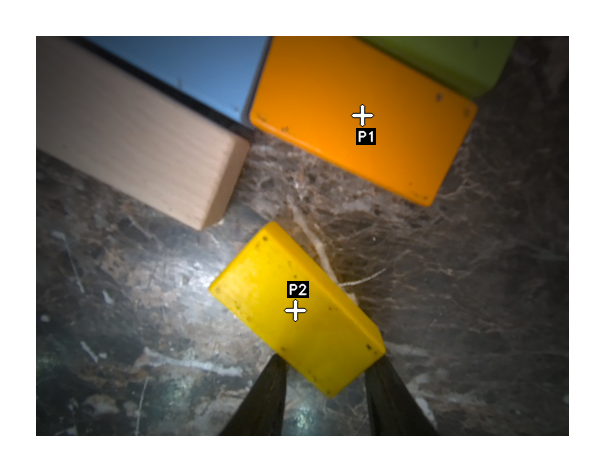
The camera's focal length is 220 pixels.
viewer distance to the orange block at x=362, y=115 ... 6.1 centimeters.
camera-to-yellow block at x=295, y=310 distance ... 7.5 centimeters.
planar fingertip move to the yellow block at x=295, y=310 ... Left 1.1 centimeters, up 3.3 centimeters.
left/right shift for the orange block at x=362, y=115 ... Right 0.9 centimeters.
